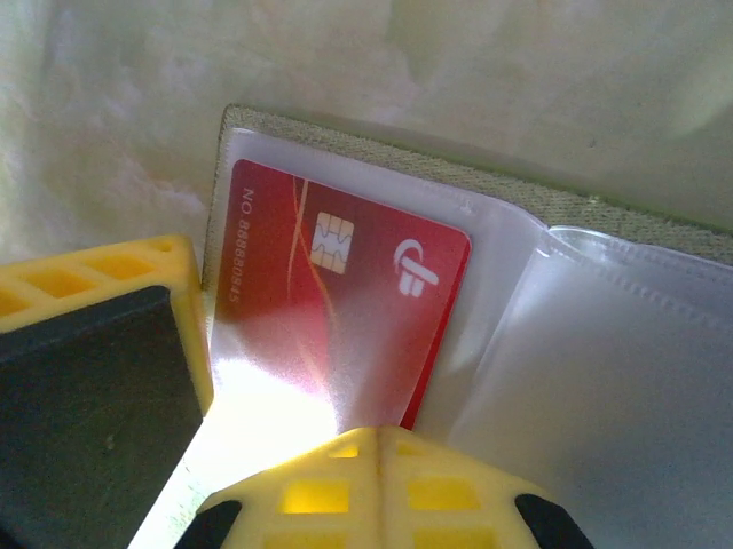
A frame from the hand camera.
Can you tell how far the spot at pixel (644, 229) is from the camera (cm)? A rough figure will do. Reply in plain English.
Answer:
About 7 cm from the camera.
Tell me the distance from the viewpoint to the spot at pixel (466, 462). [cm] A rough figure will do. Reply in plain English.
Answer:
It's 7 cm away.
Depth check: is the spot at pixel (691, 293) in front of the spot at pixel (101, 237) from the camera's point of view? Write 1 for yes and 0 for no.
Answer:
1
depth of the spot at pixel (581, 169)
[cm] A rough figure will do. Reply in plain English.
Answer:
The camera is 7 cm from the spot at pixel (581, 169).
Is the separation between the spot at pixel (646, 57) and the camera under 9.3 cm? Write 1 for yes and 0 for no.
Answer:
1
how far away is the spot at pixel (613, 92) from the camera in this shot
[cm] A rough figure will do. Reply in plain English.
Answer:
It's roughly 7 cm from the lens.
